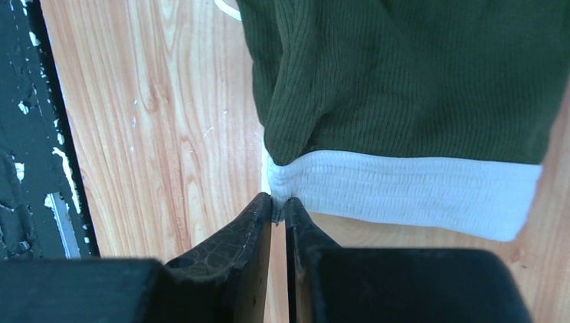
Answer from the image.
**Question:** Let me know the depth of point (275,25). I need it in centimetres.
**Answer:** 15.7

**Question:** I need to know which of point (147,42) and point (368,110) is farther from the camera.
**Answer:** point (147,42)

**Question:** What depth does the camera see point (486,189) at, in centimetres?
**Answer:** 15.7

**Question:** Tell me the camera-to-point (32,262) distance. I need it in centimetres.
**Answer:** 3.5

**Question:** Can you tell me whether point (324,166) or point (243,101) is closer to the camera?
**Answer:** point (324,166)

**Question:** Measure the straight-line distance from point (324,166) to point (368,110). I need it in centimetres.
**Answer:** 3.2

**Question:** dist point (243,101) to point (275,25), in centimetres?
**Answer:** 4.4

